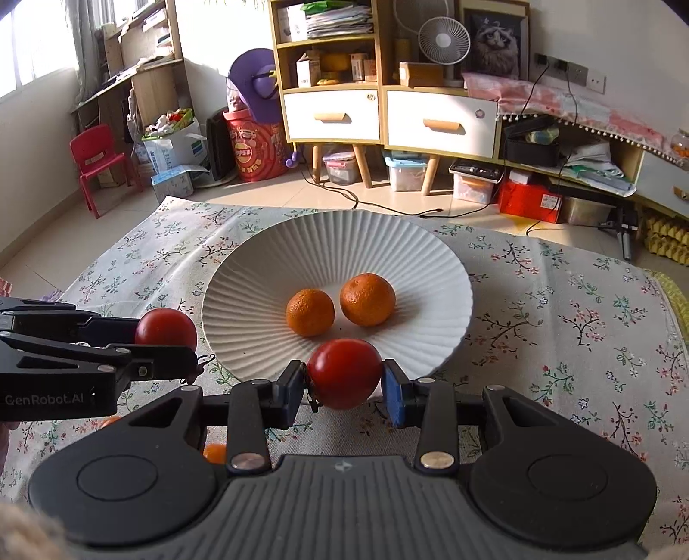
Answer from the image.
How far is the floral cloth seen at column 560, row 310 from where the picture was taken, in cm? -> 24.3cm
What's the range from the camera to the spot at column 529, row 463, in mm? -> 47mm
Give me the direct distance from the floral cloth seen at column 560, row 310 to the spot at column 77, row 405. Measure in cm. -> 33.4cm
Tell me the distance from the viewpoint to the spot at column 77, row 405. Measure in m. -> 0.077m
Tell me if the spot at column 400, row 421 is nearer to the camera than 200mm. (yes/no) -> yes
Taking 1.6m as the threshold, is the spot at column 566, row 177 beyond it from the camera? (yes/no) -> no
